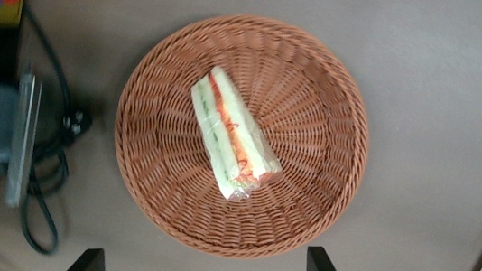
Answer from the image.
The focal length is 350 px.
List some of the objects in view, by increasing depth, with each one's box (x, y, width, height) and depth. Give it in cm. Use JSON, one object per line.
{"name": "clear plastic object", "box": [191, 67, 91, 134], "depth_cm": 34.3}
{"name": "brown wicker basket", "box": [115, 15, 253, 243], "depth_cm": 43.6}

